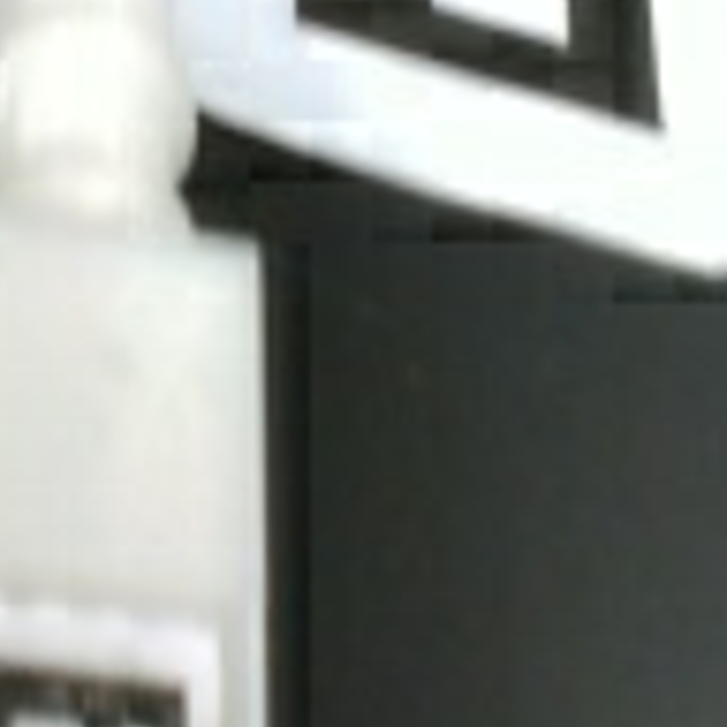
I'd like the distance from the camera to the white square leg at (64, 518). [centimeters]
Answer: 9 centimeters.
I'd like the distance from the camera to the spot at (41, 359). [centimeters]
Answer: 9 centimeters.
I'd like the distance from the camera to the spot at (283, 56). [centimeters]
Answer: 14 centimeters.
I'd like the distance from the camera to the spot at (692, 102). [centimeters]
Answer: 16 centimeters.
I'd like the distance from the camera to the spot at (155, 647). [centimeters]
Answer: 8 centimeters.
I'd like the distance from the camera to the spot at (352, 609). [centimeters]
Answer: 12 centimeters.
